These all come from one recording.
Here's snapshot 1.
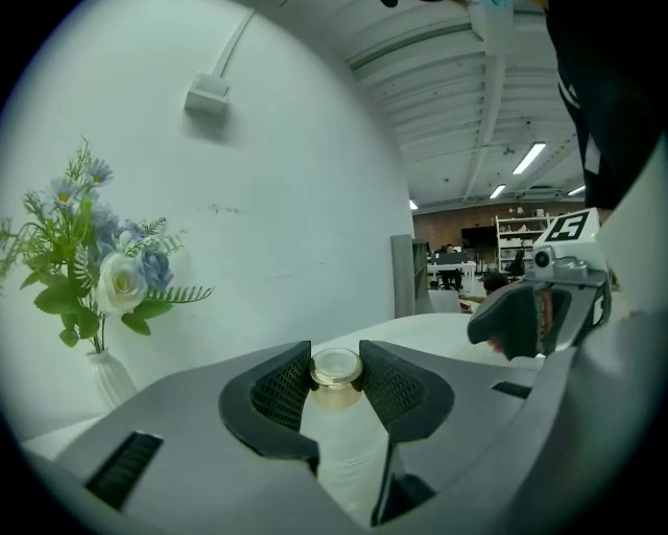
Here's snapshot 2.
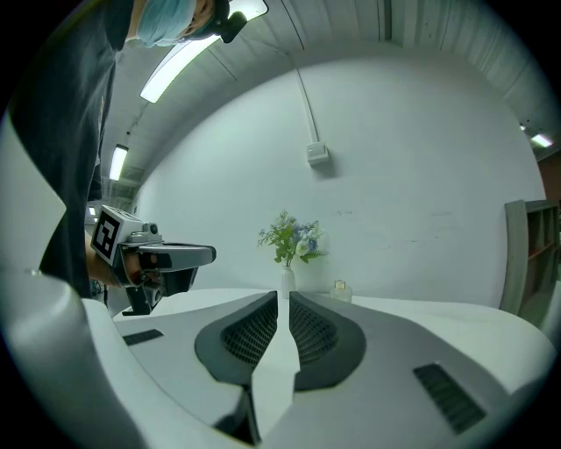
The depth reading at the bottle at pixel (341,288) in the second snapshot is 34 centimeters.
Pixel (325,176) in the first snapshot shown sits 50 centimeters from the camera.
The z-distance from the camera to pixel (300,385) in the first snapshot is 8 centimeters.
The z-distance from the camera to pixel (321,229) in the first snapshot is 48 centimeters.
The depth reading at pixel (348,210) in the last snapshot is 48 centimeters.
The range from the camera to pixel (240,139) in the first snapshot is 27 centimeters.
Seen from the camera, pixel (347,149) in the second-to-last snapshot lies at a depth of 63 centimeters.
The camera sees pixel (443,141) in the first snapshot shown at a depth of 179 centimeters.
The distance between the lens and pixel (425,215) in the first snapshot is 411 centimeters.
